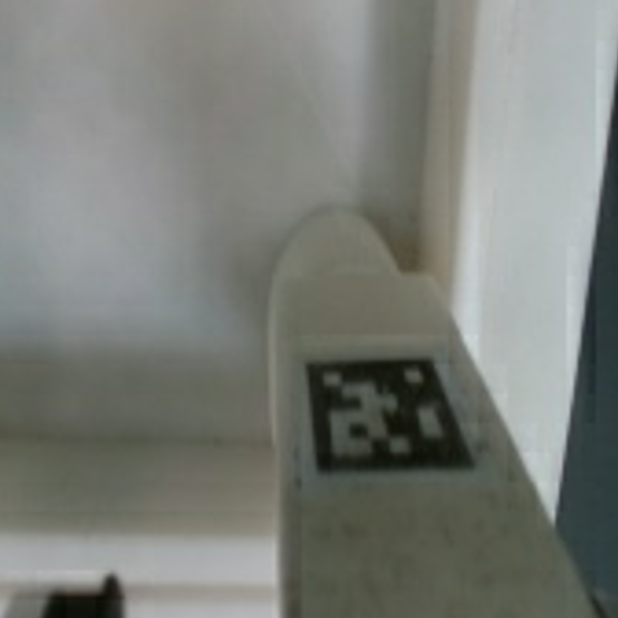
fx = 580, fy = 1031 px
Q1. Please tell me the depth of pixel (101, 156) as seen from the camera. Report lengths in inches.
A1. 5.0 in from the camera.

Q2. Is the camera more than 3 in away from pixel (402, 196)? (yes/no)
A2. yes

Q3. I'd like to know how much farther pixel (79, 134) is than pixel (502, 579) from where the camera is. Report lengths in inches.
A3. by 2.6 in

Q4. Report the depth value at pixel (207, 564). Report lengths in inches.
A4. 4.8 in or so.

Q5. If I'm looking through this camera, how far away is pixel (605, 575)? Report lengths in inches.
A5. It's about 6.5 in away.

Q6. How far is it from pixel (207, 564) over to pixel (79, 134)? Report lengths in inches.
A6. approx 2.4 in

Q7. How far from the camera would you say pixel (524, 575) is? Report lengths in inches.
A7. 2.4 in.

